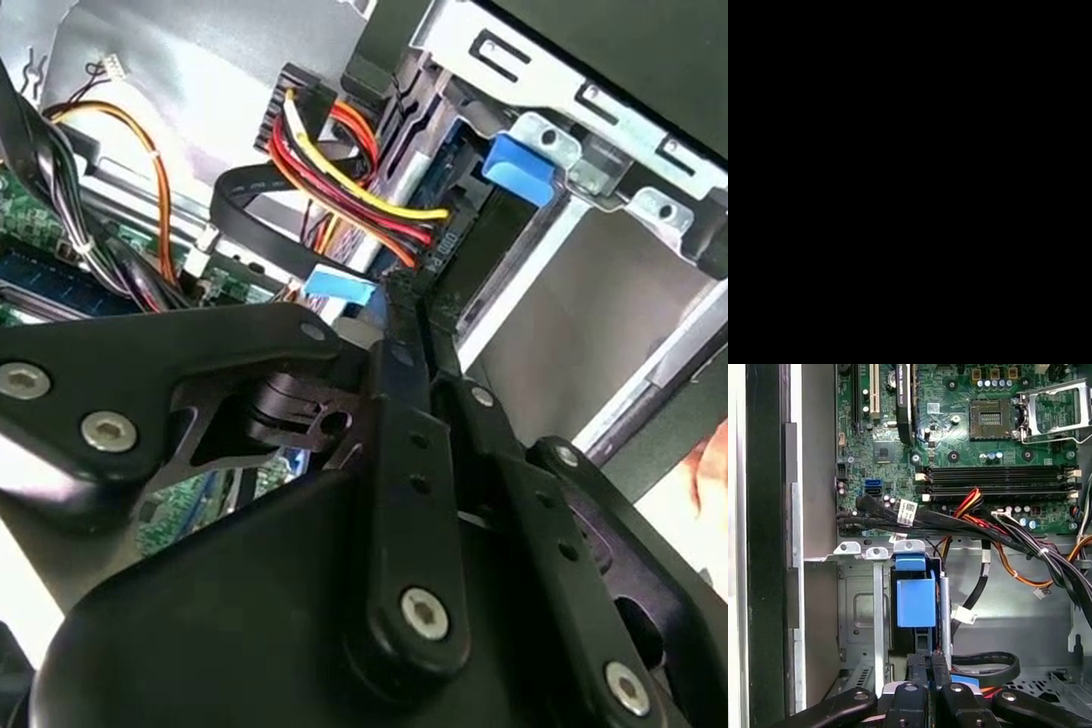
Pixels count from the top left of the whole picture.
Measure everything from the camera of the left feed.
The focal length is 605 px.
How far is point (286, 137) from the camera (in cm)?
15.3
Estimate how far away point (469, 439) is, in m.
0.110
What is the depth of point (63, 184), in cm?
21.3
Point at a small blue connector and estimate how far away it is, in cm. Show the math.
Pixel: (340, 284)
Opposite edges: (308, 279), (373, 292)
Size in the image = √((373 - 308)² + (292 - 279)²) = 66 px
True size ≈ 1.7 cm
Distance = focal length × true size / size in the image = 605 × 1.7 / 66 = 15.6 cm
